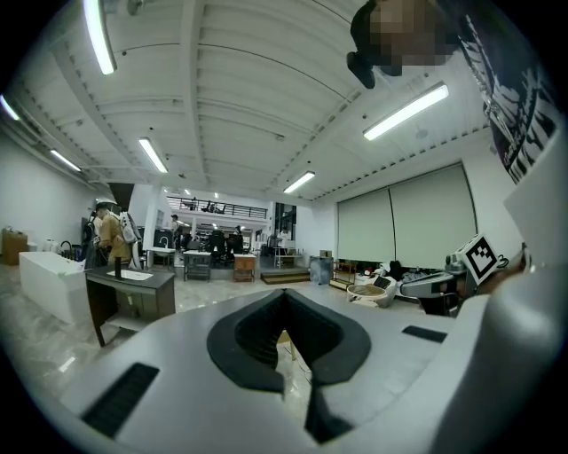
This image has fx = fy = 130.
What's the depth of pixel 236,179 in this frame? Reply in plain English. About 12 ft from the camera.
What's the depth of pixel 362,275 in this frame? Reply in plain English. About 10 ft from the camera.
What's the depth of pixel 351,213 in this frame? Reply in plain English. About 12 ft from the camera.
